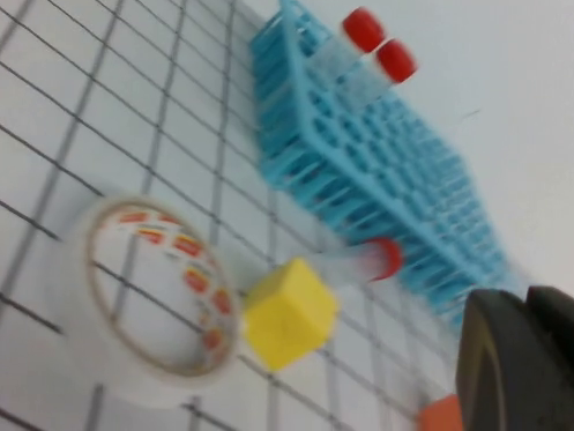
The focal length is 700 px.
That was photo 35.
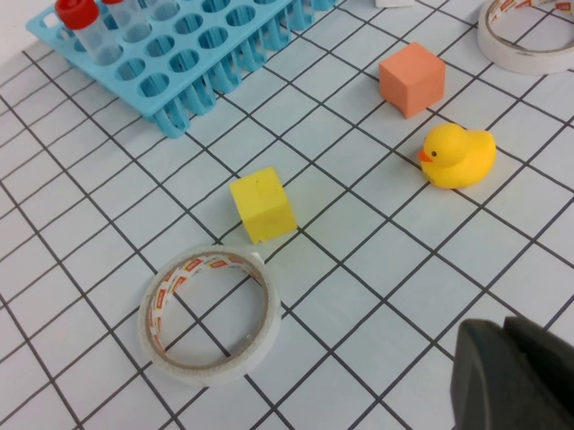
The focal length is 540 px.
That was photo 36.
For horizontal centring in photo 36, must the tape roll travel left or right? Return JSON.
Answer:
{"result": "right"}
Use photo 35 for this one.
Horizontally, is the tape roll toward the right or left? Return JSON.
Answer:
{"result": "left"}
